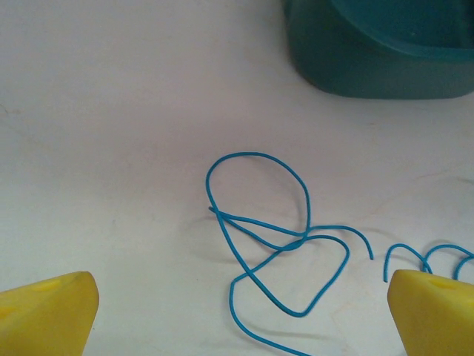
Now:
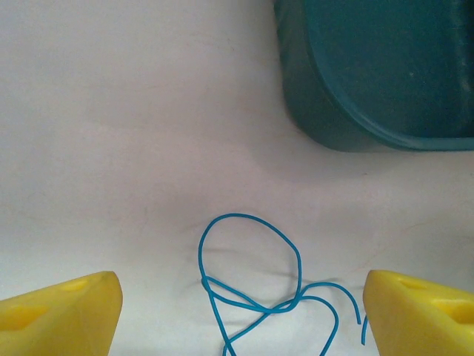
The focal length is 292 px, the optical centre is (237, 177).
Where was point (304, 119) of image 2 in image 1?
[309, 61]
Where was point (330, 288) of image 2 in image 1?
[343, 231]
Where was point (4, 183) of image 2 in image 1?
[21, 114]
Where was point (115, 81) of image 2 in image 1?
[130, 29]
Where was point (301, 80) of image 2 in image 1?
[306, 14]
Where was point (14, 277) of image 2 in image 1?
[23, 202]
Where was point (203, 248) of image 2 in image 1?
[211, 184]
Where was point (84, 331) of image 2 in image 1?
on the gripper
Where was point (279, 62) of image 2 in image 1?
[284, 20]
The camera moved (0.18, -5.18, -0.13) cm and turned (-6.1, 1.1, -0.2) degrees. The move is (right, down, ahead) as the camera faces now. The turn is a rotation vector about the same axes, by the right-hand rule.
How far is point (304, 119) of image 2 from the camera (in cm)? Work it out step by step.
In image 1: (309, 61)
Lens distortion: small
Without the rotation = (309, 61) rotated by (6.1, -1.1, 0.2) degrees = (307, 24)
Parallax in y = 24 - 119 = -95 px
Pixels from centre = 24 - 177 = -153 px
Depth = (focal length · move down - pixels from centre · move ahead) / parallax = (292 · (-5.18) - (-153) · (-0.13)) / (-95) = (-1512.56 - 19.89) / (-95) = -1532.45 / (-95) = 16.1 cm
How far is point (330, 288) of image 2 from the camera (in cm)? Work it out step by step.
In image 1: (343, 231)
Lens distortion: small
Without the rotation = (343, 231) rotated by (6.1, -1.1, 0.2) degrees = (335, 199)
Parallax in y = 199 - 288 = -89 px
Pixels from centre = 199 - 177 = 22 px
Depth = (focal length · move down - pixels from centre · move ahead) / parallax = (292 · (-5.18) - 22 · (-0.13)) / (-89) = (-1512.56 - (-2.86)) / (-89) = -1509.7 / (-89) = 17.0 cm
